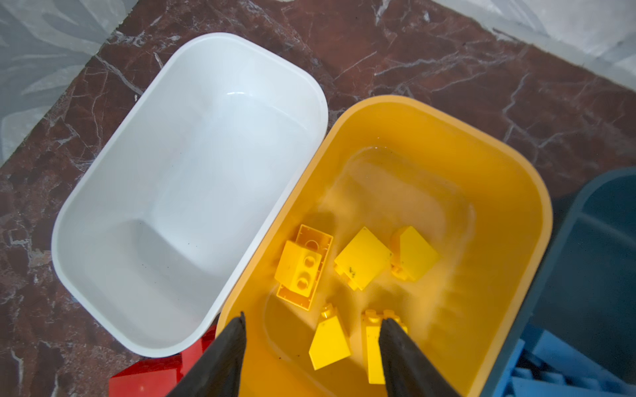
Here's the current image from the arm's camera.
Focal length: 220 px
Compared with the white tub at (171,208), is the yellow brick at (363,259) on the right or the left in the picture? right
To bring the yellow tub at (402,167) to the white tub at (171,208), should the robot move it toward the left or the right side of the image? left
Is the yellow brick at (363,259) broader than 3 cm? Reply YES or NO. YES
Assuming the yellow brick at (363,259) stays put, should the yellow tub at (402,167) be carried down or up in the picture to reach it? down
